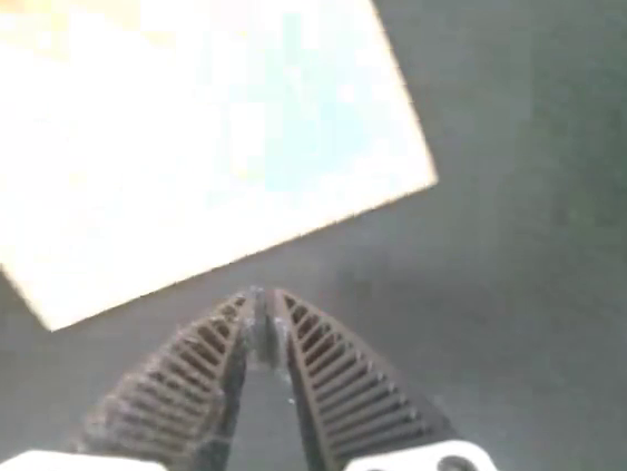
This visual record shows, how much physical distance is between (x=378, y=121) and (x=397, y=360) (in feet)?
0.254

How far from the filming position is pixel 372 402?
0.091m

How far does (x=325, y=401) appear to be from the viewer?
0.300ft

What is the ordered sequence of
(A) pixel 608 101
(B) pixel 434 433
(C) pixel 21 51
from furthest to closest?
1. (A) pixel 608 101
2. (C) pixel 21 51
3. (B) pixel 434 433

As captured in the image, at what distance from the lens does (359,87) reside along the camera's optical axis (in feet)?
0.455

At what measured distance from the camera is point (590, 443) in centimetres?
18.5

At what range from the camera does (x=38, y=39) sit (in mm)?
126

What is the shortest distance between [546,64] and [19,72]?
141 millimetres

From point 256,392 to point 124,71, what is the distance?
0.346 feet

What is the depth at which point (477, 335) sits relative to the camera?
0.167m

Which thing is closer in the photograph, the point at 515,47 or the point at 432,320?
the point at 515,47

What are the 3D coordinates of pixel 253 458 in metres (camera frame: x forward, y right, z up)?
(0.175, -0.021, -0.077)

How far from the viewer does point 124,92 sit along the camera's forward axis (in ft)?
0.435

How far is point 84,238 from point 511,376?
0.471 ft

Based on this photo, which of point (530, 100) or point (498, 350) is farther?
point (498, 350)

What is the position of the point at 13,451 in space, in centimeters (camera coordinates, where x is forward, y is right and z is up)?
(16.4, -9.9, -7.2)

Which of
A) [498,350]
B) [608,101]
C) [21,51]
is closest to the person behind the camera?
[21,51]

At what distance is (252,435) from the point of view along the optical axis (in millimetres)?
172

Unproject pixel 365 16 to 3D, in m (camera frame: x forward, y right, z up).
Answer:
(0.134, 0.014, 0.057)

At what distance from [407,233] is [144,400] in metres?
0.093

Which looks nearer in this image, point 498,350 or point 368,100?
point 368,100

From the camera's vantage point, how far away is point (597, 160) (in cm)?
15.3
